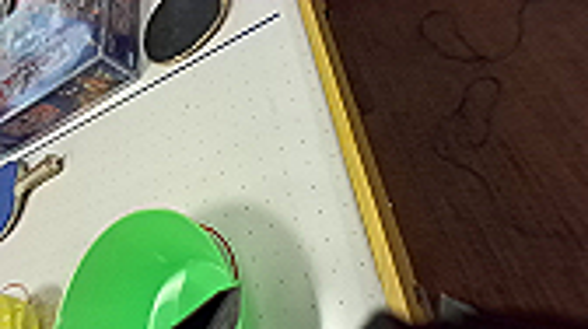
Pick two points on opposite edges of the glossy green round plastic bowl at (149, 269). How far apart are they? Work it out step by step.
Real size ≈ 13.7 cm
Edge pixels: (78, 269), (229, 269)
Apparent size = 229 - 78 = 151 px
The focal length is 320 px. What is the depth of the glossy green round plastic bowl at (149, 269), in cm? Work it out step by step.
Distance from the camera = focal length * real size / apparent size = 320 * 13.7 / 151 = 29.0 cm
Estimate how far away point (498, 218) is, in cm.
85.6
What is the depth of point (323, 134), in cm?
30.5
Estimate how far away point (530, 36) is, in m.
0.954
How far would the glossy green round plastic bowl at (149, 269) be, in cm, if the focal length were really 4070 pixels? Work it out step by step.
Distance from the camera = focal length * real size / apparent size = 4070 * 13.7 / 151 = 369.3 cm
